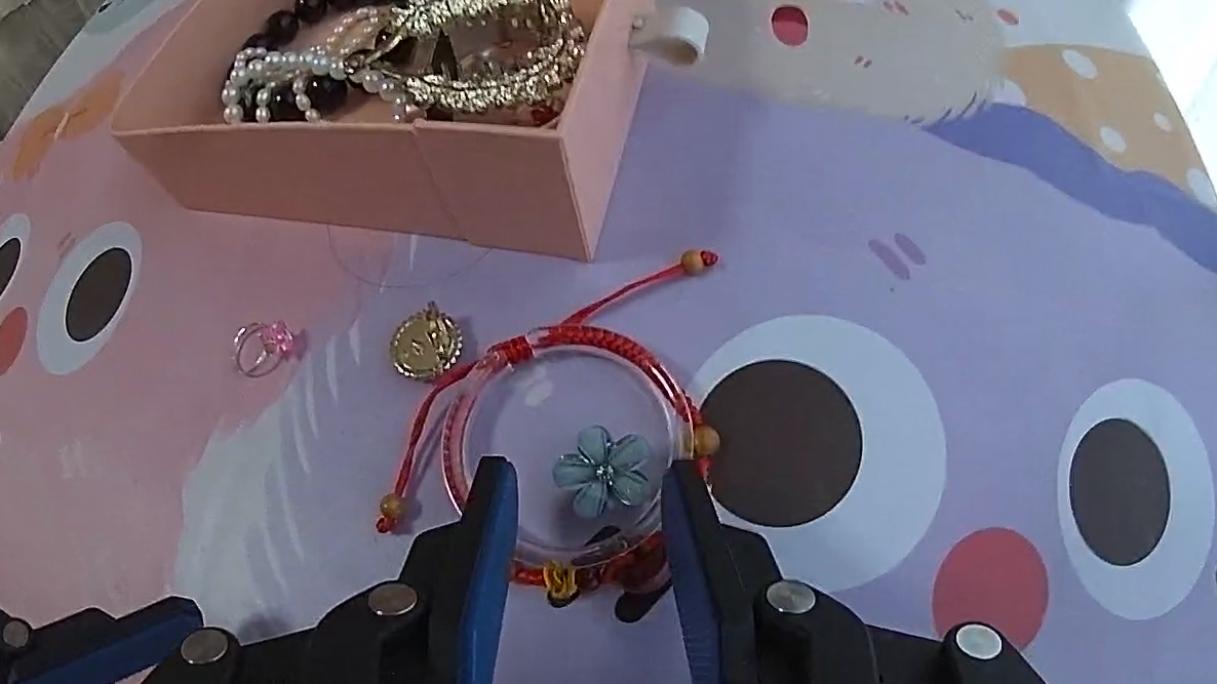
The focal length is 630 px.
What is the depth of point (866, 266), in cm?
15.7
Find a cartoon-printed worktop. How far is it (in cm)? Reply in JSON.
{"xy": [1021, 280], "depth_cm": 14.9}
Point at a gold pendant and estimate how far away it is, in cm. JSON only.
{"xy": [428, 344], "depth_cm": 16.0}
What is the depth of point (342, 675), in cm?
6.2
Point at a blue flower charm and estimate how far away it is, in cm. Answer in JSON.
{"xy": [602, 470], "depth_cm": 14.0}
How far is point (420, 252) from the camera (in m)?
0.177
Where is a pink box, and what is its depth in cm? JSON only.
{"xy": [395, 177], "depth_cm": 15.4}
